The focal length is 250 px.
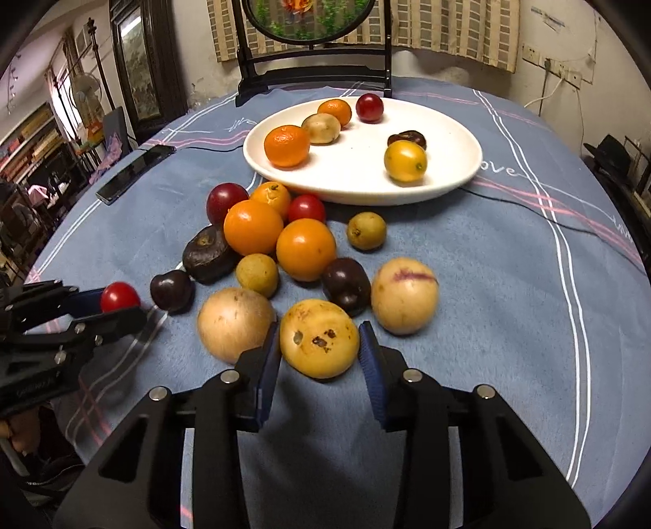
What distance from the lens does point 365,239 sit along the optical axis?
0.16 meters

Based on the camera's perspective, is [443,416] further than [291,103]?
No

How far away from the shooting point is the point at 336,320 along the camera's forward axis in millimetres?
107

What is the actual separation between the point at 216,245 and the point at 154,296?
5.7 cm

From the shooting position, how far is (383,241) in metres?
0.17

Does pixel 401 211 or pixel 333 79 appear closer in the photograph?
pixel 401 211

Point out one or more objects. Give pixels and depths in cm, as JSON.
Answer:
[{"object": "spotted yellow fruit", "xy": [319, 343], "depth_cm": 10.1}, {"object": "white plate", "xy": [448, 171], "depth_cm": 21.1}]

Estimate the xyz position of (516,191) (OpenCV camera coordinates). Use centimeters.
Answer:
(20.5, -7.9, 19.6)

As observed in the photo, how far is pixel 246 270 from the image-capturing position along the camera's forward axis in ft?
0.46

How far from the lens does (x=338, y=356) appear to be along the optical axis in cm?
10.2

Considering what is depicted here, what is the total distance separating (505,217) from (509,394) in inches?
5.98

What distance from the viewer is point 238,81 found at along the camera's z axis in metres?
1.10

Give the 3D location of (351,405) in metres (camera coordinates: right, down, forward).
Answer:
(0.015, 0.070, 0.111)

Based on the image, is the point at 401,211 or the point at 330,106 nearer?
the point at 401,211

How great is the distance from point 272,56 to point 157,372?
25.10 inches

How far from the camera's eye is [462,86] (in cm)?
45.7

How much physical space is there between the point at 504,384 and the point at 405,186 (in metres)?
0.17

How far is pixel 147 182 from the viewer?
28.9 centimetres
